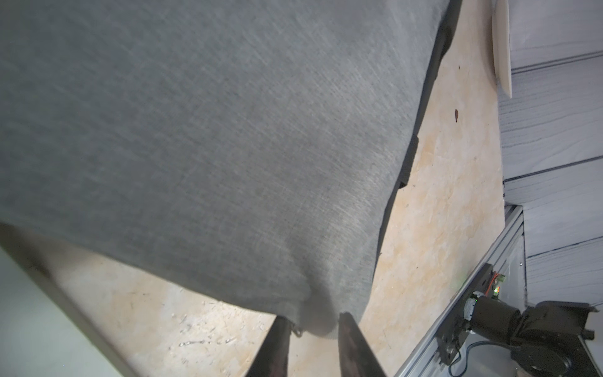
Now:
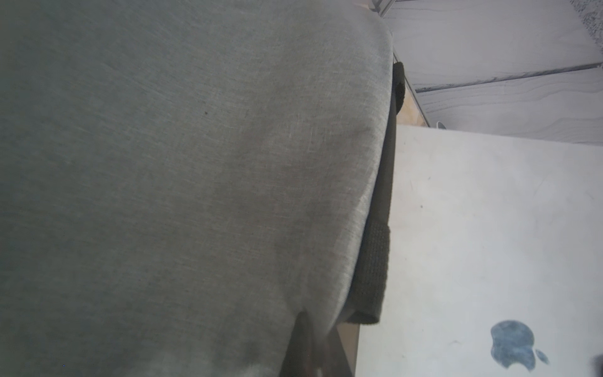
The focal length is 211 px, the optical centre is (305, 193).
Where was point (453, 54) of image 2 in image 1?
out of view
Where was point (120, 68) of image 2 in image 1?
out of view
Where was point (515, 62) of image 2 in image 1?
out of view
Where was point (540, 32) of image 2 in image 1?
out of view
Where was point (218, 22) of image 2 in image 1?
out of view
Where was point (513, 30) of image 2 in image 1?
out of view
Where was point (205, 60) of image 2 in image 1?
out of view
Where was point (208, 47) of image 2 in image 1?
out of view
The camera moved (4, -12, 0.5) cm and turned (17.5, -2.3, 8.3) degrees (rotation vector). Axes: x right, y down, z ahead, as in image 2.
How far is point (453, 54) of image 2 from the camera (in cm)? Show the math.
Match in image 1: out of view, so can't triangulate
Depth by eye ≈ 42.0 cm
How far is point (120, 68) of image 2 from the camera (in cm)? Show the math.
Match in image 1: out of view, so can't triangulate
Depth by eye ≈ 11.1 cm
